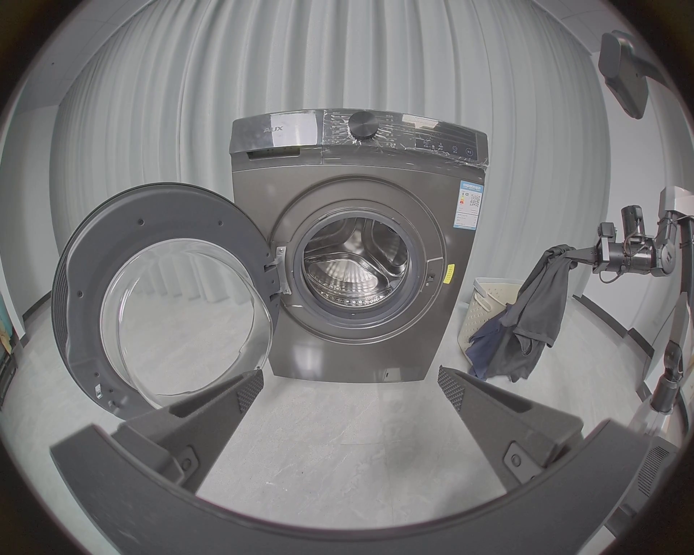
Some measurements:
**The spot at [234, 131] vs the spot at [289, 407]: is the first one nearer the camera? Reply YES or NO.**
YES

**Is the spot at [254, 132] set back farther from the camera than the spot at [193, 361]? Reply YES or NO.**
NO

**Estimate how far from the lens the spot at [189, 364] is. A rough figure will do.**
around 25 inches

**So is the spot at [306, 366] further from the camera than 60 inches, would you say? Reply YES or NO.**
NO

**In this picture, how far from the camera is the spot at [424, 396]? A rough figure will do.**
around 24 inches

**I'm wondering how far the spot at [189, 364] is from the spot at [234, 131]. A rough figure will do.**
around 36 inches

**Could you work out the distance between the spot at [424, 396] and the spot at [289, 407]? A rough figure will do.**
around 20 inches

